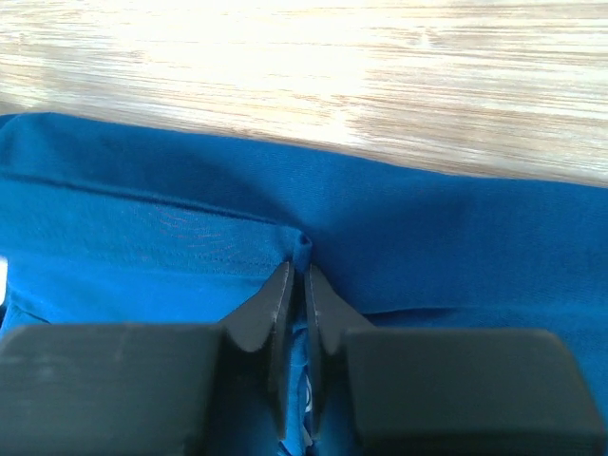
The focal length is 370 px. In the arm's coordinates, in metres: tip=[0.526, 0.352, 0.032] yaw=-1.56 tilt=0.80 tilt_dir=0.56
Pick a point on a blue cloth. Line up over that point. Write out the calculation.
Blue cloth: pixel (129, 223)
Spot straight below the gripper: (298, 272)
Gap right in the image ~ -0.096 m
Gap up in the image ~ 0.011 m
Image right, in the arm's axes = (cos(yaw), sin(yaw)) = (cos(-1.56), sin(-1.56)) = (0.011, -1.000)
Image up, in the arm's axes = (-sin(yaw), cos(yaw)) = (1.000, 0.011)
Move = gap right * image right + gap up * image up = -0.096 * (0.011, -1.000) + 0.011 * (1.000, 0.011) = (0.010, 0.096) m
New position = tip + move = (0.526, 0.352) + (0.010, 0.096) = (0.536, 0.448) m
Length of the move = sqrt(0.010**2 + 0.096**2) = 0.097 m
Lined up already (within 0.02 m)? 0.097 >= 0.02, so no
